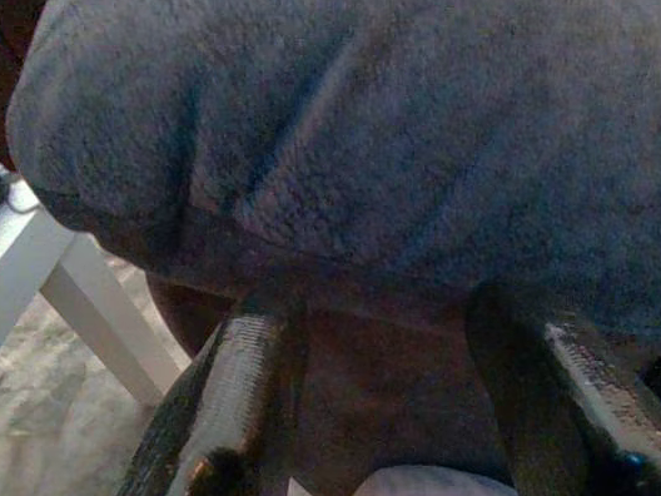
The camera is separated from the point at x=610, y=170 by 0.102 metres.
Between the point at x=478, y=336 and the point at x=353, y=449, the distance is 0.219 metres.
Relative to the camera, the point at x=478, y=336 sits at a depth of 0.106 metres.
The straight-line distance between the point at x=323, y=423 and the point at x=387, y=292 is 0.182 metres.
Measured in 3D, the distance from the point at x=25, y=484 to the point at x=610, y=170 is 0.799 metres.
